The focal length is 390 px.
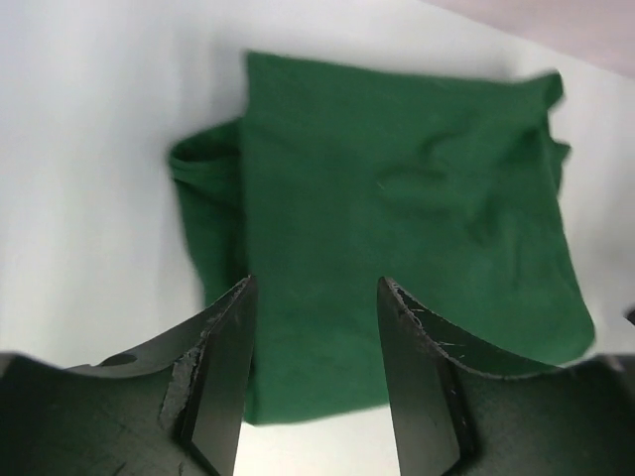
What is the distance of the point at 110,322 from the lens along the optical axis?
0.221 metres

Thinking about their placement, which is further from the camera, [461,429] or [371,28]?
[371,28]

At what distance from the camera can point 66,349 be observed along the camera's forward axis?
21.5 cm

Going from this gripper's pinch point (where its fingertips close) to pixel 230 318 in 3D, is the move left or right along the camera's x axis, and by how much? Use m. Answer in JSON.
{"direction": "left", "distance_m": 0.023}

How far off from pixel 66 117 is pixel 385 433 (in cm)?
28.6

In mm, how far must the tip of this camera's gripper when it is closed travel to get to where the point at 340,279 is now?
61

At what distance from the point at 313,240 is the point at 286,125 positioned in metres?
0.062

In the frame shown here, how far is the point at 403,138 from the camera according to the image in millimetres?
228

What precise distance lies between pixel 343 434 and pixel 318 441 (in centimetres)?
1.8

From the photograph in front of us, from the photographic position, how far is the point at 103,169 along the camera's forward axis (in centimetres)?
21.5

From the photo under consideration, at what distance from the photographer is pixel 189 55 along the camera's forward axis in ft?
0.736

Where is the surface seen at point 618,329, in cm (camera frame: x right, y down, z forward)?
(26.3, 7.8, 33.9)

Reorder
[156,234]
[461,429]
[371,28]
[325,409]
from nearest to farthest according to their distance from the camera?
[461,429]
[325,409]
[156,234]
[371,28]

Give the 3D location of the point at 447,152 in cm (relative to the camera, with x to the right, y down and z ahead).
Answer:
(7.9, -5.5, 24.0)

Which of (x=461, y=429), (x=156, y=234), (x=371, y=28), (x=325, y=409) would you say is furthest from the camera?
(x=371, y=28)

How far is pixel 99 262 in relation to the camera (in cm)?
21.7

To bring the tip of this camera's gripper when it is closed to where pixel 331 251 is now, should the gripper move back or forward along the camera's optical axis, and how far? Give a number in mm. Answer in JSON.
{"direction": "forward", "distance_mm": 60}

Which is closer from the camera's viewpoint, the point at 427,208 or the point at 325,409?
the point at 325,409

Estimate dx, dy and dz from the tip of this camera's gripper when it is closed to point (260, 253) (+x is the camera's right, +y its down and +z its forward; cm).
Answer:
(-2.9, -1.1, 5.1)

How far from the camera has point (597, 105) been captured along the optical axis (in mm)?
317

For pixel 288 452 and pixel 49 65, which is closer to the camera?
pixel 49 65

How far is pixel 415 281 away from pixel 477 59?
178mm

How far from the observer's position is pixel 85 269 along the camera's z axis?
0.216 meters

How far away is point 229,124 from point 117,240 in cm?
9.2

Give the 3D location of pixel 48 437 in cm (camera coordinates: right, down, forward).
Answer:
(-3.0, 2.1, 4.2)

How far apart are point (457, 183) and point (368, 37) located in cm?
11.4

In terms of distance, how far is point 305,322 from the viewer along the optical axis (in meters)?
0.198
